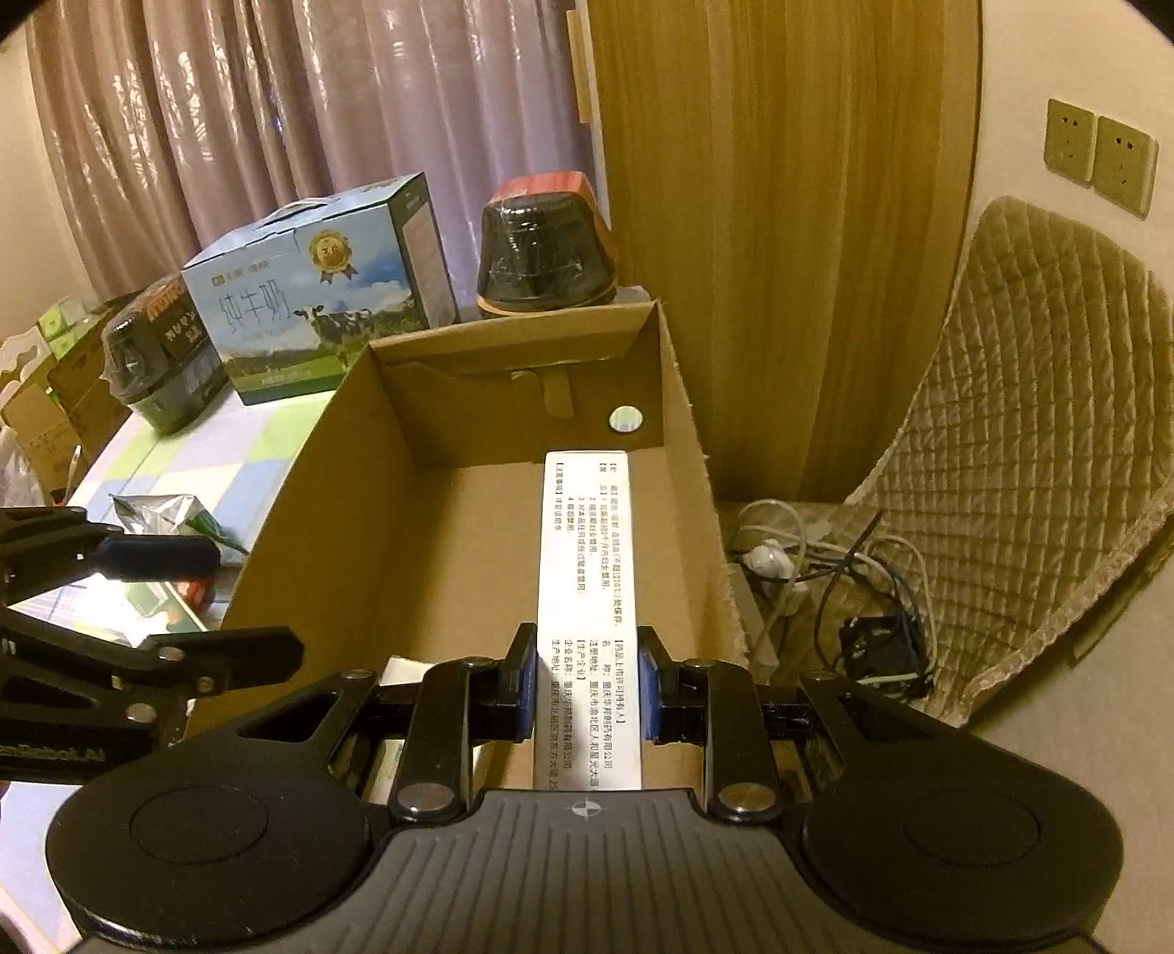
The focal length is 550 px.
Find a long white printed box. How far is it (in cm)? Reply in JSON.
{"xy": [588, 680], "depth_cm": 12.6}
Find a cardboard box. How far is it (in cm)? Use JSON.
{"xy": [291, 296], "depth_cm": 49.0}
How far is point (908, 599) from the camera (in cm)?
64.6
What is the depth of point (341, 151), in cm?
114.8
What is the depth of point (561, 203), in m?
0.422
